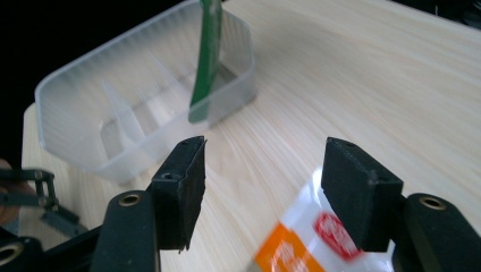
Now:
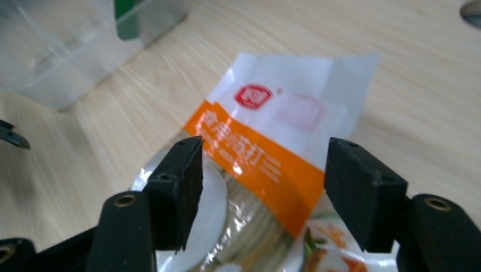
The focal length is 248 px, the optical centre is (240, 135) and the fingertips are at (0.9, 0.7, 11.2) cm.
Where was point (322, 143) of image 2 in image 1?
out of view
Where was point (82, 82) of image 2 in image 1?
[145, 160]
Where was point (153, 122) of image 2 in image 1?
[214, 223]
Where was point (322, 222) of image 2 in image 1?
out of view
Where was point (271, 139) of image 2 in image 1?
out of view
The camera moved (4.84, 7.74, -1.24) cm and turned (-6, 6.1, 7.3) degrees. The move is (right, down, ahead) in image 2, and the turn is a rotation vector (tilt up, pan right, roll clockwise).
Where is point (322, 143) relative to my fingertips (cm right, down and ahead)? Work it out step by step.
Same point in image 1: out of view, so can't triangulate
Depth ≈ 13.9 cm
Right of the camera = (x − centre x) × depth / focal length = (322 − 240) × 13.9 / 248 = 4.6 cm
Down from the camera = (y − centre y) × depth / focal length = (143 − 135) × 13.9 / 248 = 0.4 cm
From the fingertips = (right, down, depth) − fingertips = (4.6, 0.4, 13.9) − (0.9, 0.7, 11.2) = (3.7, -0.3, 2.7) cm
Between the fingers? no
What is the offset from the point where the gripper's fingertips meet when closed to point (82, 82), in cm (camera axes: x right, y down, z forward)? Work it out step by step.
Same point in image 1: (145, 160)
Lens distortion: small
Without the rotation = (145, 160) rotated by (6, -6.1, -7.3) degrees = (117, 149)
Shift in y = 149 − 82 = 67 px
Pixels from centre = 149 − 135 = 14 px
Depth = (focal length × move down − pixels from centre × move ahead) / shift = (248 × 7.74 − 14 × (-1.24)) / 67 = (1919.52 − (-17.36)) / 67 = 1936.88 / 67 = 28.9 cm
Right of the camera ≈ -18.6 cm
Down from the camera ≈ -6.4 cm
From the fingertips = (right, down, depth) − fingertips = (-18.6, -6.4, 28.9) − (0.9, 0.7, 11.2) = (-19.5, -7.1, 17.7) cm
Between the fingers? no
